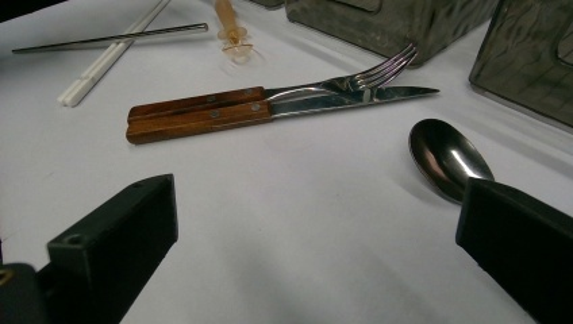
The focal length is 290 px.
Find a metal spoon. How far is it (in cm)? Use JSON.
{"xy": [450, 158], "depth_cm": 13.7}
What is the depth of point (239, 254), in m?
0.137
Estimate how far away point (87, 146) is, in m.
0.206
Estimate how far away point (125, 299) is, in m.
0.063
